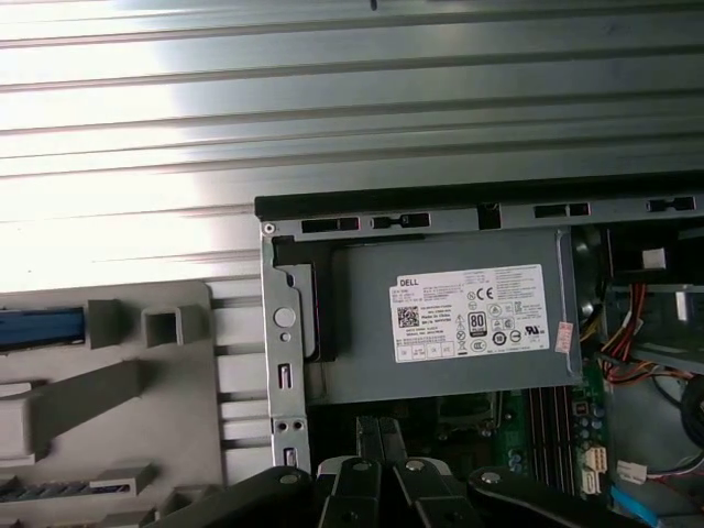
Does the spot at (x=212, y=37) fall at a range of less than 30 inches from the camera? yes
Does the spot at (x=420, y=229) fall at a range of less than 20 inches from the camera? yes
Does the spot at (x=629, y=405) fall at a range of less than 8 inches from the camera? no
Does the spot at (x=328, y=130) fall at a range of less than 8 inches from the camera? no
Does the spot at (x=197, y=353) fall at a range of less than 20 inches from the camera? yes
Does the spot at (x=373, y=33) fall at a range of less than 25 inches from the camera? yes
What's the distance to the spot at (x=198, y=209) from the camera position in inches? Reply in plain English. The camera sees the spot at (x=198, y=209) at a depth of 14.8 inches.
